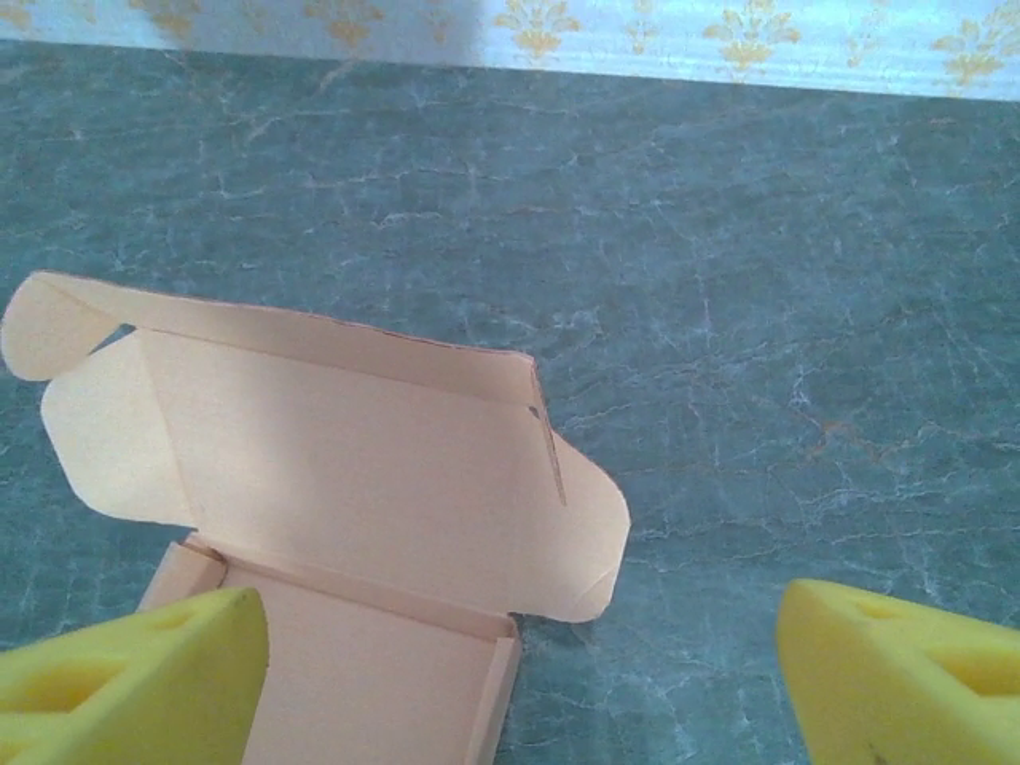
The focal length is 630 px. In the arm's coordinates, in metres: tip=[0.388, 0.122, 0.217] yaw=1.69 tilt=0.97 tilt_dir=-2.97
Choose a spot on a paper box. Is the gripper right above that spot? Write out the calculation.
Paper box: pixel (353, 462)
Spot straight below the gripper: (552, 689)
Error right in the image: about -0.065 m
Error up in the image: about 0.066 m
Image right, in the arm's axes = (cos(yaw), sin(yaw)) = (cos(1.69), sin(1.69)) = (-0.119, 0.993)
Image up, in the arm's axes = (-sin(yaw), cos(yaw)) = (-0.993, -0.119)
Move = error right * image right + error up * image up = -0.065 * (-0.119, 0.993) + 0.066 * (-0.993, -0.119) = (-0.058, -0.072) m
Goal = tip + move = (0.388, 0.122) + (-0.058, -0.072) = (0.330, 0.050) m
Distance to move = sqrt((-0.058)^2 + (-0.072)^2) = 0.092 m
Lined up (within 0.02 m)? 0.092 >= 0.02, so no
